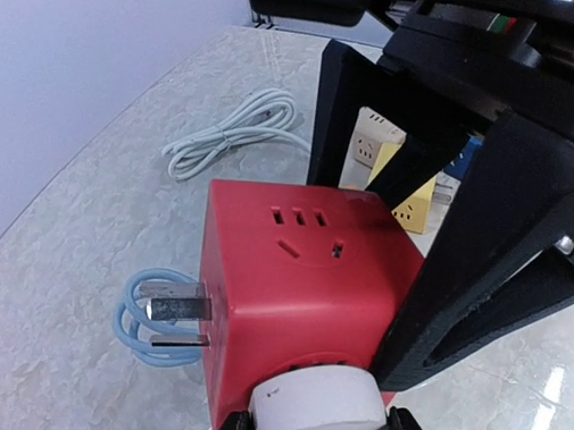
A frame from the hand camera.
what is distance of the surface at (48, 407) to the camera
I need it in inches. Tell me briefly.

The surface at (48, 407) is at a depth of 12.5 inches.

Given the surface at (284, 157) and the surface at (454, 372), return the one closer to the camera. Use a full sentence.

The surface at (284, 157) and the surface at (454, 372) differ in depth, and the closer of them is the surface at (454, 372).

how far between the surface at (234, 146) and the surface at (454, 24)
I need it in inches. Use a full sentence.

The vector from the surface at (234, 146) to the surface at (454, 24) has a length of 17.1 inches.

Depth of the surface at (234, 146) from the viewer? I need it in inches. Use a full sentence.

The estimated depth of the surface at (234, 146) from the camera is 19.6 inches.

